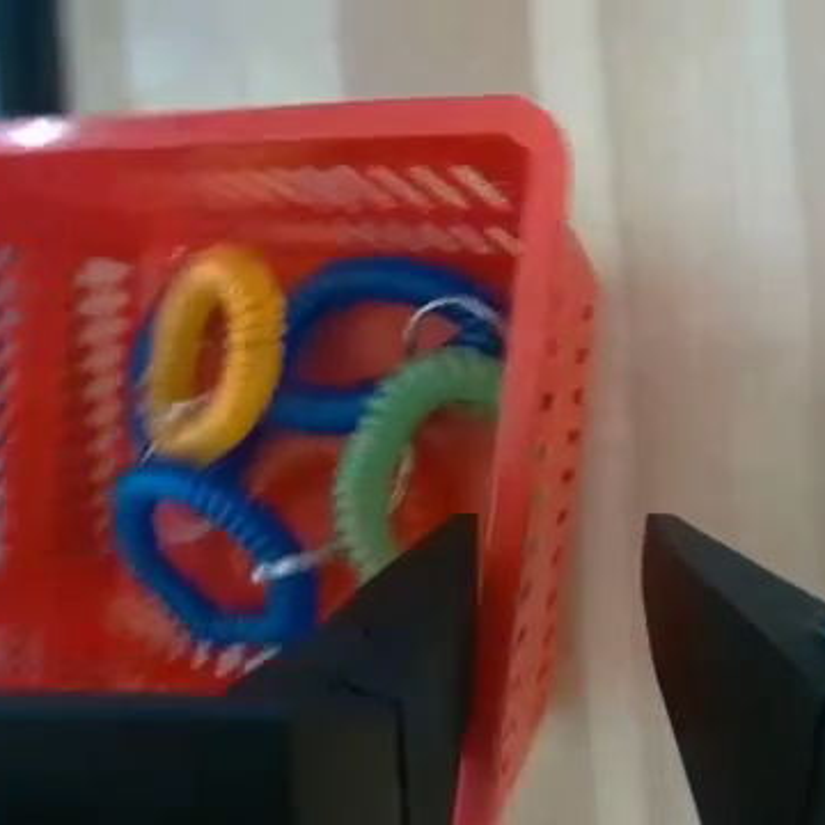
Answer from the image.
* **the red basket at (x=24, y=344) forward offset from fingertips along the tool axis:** 71 mm
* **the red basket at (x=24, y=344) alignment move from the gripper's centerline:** 120 mm left, then 13 mm up
